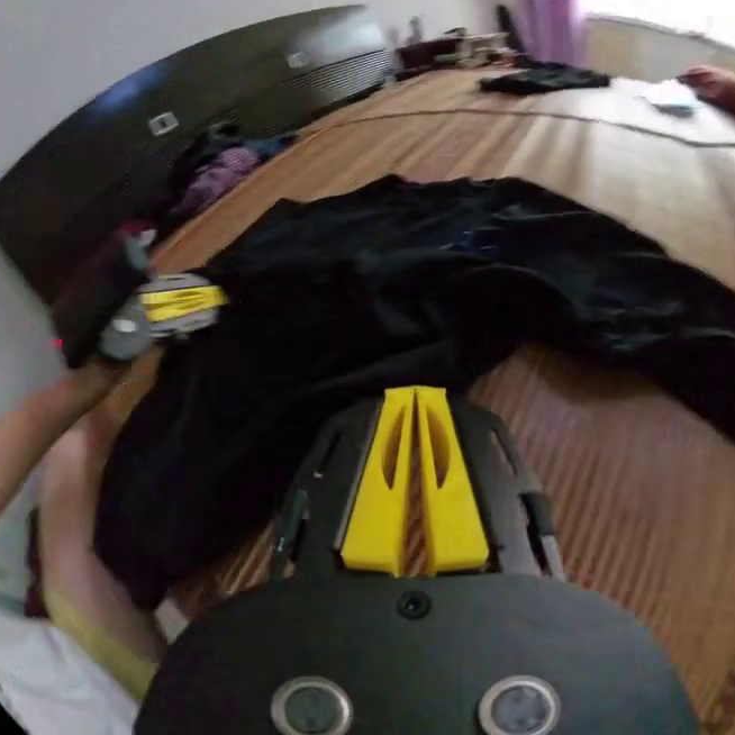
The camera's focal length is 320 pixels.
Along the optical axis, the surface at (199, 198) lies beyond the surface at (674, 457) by 76.5 cm.
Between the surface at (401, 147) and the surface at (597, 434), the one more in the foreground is the surface at (597, 434).
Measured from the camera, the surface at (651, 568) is 15.1 cm away.
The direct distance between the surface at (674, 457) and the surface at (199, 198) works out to 134.7 cm.
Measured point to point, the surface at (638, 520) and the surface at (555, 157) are 66.6 cm apart.
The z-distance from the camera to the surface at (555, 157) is 48.5 cm.
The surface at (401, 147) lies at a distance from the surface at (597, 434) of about 80.2 cm.
